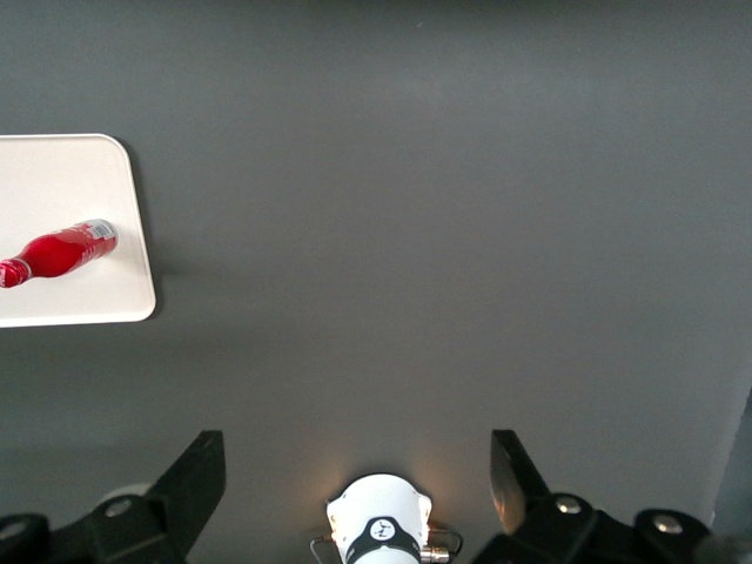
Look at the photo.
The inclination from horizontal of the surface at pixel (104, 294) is 0 degrees.
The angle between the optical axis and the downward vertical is 18 degrees.
